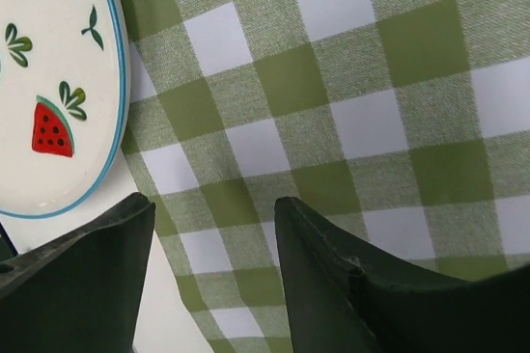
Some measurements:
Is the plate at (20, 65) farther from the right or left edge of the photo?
Right.
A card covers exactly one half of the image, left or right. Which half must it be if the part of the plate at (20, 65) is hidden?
Left.
